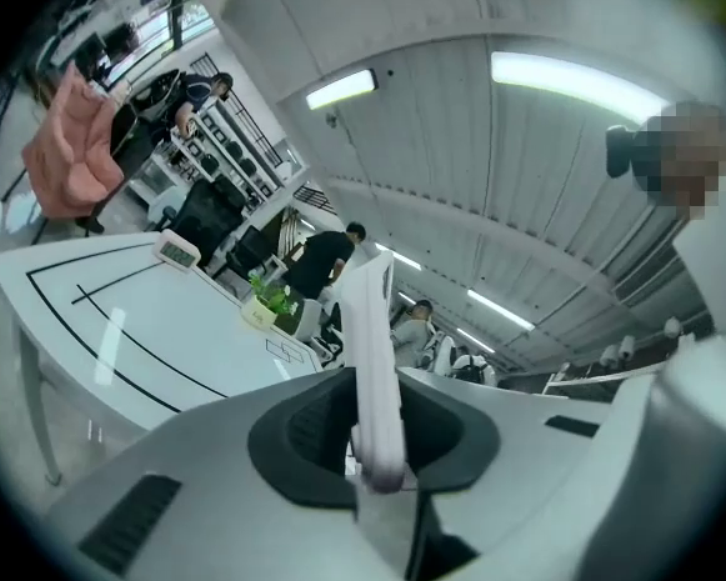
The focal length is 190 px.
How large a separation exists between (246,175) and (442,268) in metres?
4.032

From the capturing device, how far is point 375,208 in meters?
3.588

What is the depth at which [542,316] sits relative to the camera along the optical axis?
251.4 cm

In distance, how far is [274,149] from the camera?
300.6 cm

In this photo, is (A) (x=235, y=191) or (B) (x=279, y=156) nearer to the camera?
(A) (x=235, y=191)

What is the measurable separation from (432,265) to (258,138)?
4418mm

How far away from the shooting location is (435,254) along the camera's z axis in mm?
3536

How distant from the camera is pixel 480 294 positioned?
2931 millimetres

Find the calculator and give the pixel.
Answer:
[367, 340]

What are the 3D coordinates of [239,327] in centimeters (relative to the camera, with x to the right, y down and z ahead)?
(-37.8, 11.8, 52.0)

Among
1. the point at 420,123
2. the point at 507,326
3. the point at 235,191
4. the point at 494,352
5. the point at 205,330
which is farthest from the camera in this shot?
the point at 494,352

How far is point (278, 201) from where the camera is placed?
3.297 metres

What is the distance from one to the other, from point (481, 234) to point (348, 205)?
3183mm

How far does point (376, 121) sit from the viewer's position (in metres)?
1.805

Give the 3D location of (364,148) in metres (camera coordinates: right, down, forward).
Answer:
(0.007, -2.102, 2.361)

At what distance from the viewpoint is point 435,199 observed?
2349 mm

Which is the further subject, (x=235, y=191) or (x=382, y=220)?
(x=382, y=220)

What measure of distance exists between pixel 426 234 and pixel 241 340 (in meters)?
3.305
